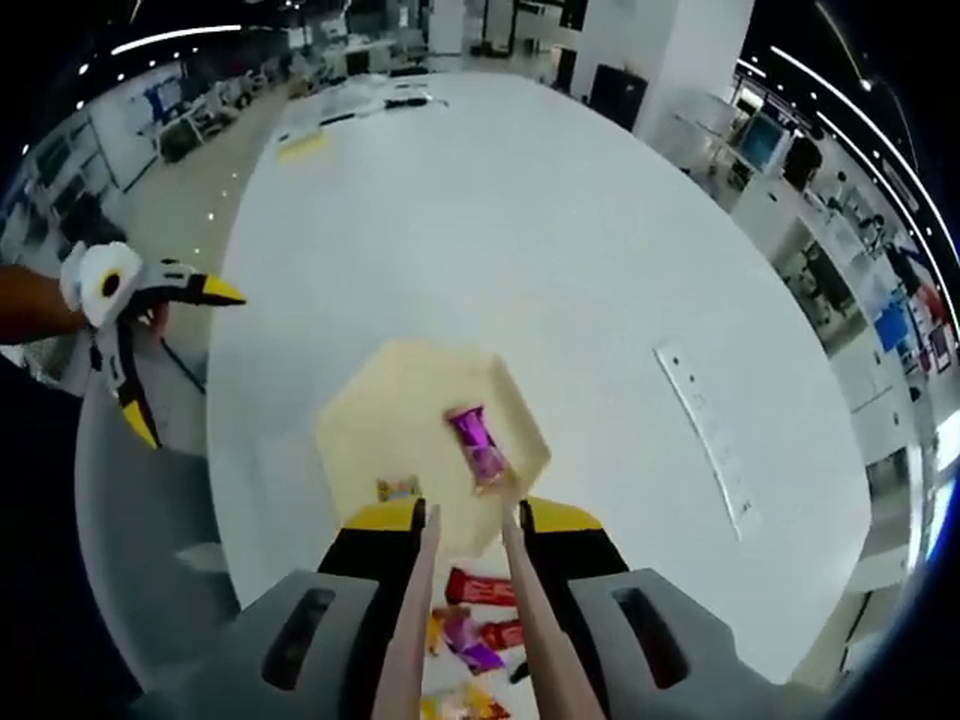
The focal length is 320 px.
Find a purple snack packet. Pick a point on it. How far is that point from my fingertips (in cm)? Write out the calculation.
Where the fingertips would meet: pixel (500, 492), depth ≈ 12.8 cm
Purple snack packet: pixel (488, 464), depth ≈ 28.2 cm
Forward = object depth − fingertip depth = 28.2 − 12.8 = 15.4 cm
Right of the fingertips ≈ 0.2 cm
Down from the fingertips ≈ 3.8 cm
Straight-line distance = √(forward² + right² + down²) = √(15.4² + 0.2² + 3.8²) = 15.9 cm
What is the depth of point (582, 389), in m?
0.35
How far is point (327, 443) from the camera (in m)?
0.28
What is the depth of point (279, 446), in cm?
29.1
